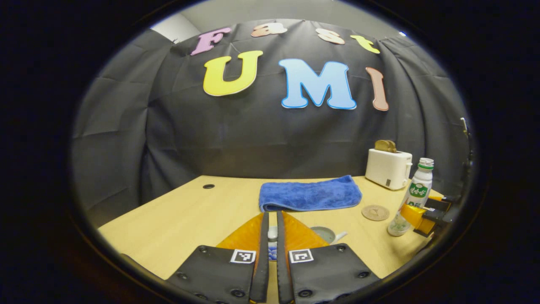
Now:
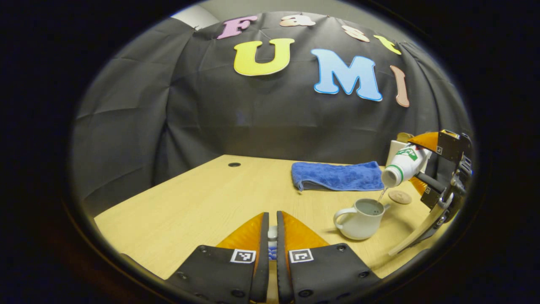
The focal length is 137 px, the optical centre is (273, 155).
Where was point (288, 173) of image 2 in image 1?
[257, 194]
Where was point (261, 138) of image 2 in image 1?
[234, 158]
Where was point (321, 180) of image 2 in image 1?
[285, 202]
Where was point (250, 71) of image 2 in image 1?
[218, 91]
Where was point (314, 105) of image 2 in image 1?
[283, 122]
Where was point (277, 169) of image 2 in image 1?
[248, 190]
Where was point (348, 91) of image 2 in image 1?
[318, 102]
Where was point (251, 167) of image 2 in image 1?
[224, 188]
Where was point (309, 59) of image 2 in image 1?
[277, 72]
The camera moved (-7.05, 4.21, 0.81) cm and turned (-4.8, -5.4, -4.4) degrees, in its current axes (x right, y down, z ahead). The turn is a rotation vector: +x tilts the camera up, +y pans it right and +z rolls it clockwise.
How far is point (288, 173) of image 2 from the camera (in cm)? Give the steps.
Same point in image 1: (257, 194)
Lens distortion: too large to triangulate
Estimated depth ≈ 46.8 cm
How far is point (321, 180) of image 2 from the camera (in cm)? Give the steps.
Same point in image 1: (285, 202)
Lens distortion: too large to triangulate
Estimated depth ≈ 34.7 cm
